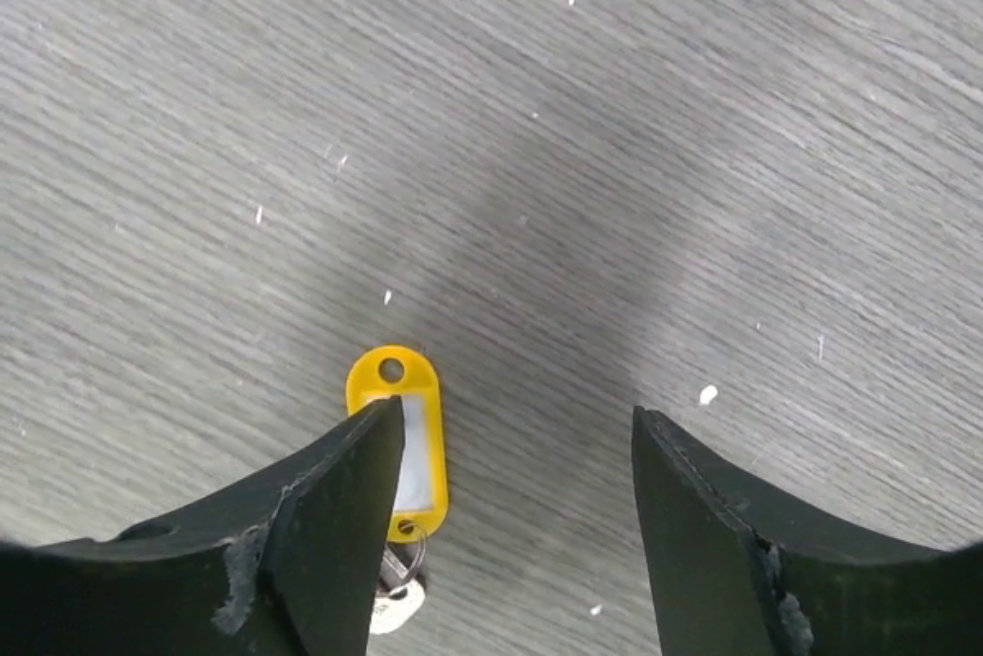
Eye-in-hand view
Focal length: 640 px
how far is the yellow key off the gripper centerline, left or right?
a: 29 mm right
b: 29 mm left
b
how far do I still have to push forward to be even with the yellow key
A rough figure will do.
11 mm
